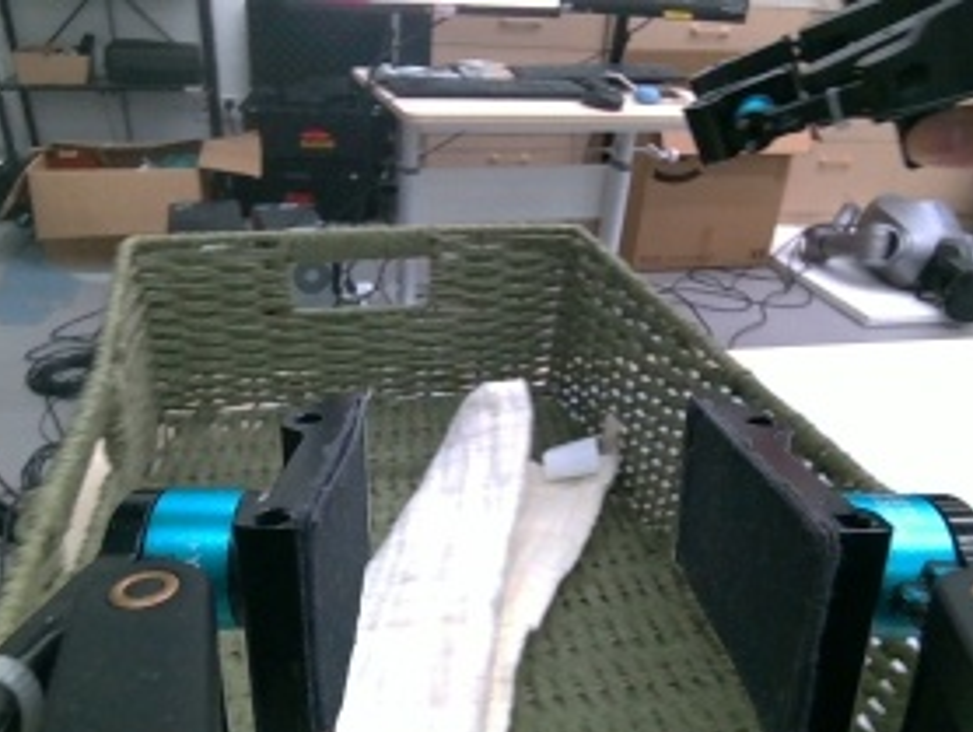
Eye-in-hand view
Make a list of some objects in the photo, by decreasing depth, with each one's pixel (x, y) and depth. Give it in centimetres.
1. cardboard box: [33, 64], 254.7 cm
2. cardboard box: [680, 215], 250.3 cm
3. cardboard box: [71, 190], 230.1 cm
4. white desk: [537, 194], 204.8 cm
5. black keyboard: [544, 71], 185.5 cm
6. black keyboard: [554, 89], 164.3 cm

